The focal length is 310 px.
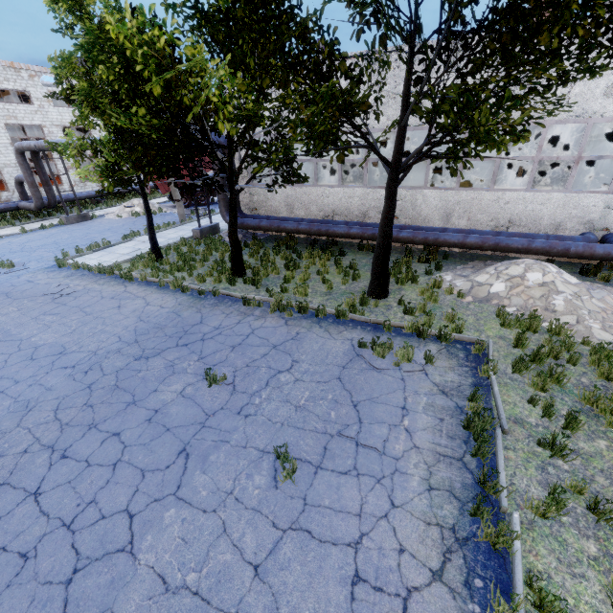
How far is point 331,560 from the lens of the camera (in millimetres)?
3898

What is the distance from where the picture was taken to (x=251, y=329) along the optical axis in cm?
884

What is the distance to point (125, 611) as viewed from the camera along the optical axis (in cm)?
353

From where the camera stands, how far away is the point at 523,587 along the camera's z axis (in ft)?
11.5

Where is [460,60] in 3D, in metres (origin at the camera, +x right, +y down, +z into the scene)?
(4.15, -6.63, 8.27)

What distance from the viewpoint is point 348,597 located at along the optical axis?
3582 mm

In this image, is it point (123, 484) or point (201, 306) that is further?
point (201, 306)

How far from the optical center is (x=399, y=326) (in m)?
8.67

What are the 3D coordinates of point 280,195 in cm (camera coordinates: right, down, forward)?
(-145, -610, 1691)

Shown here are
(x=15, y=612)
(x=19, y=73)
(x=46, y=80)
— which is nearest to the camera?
(x=15, y=612)

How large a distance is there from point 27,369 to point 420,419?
9.20 m

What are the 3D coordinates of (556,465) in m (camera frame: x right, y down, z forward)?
(4.01, 2.56, 4.93)

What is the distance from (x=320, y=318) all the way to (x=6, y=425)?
737 cm

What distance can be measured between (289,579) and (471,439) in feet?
12.1

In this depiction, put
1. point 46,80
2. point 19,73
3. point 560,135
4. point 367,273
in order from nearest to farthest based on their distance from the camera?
point 367,273, point 46,80, point 560,135, point 19,73

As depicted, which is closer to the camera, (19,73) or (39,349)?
(39,349)

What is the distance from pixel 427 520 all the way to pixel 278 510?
2.11 meters

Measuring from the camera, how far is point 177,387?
6805mm

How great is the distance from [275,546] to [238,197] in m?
16.2

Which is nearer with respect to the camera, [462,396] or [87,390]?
[462,396]

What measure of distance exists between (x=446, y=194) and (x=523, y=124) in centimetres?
651

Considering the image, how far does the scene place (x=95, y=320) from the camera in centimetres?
960

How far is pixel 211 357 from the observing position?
25.3ft
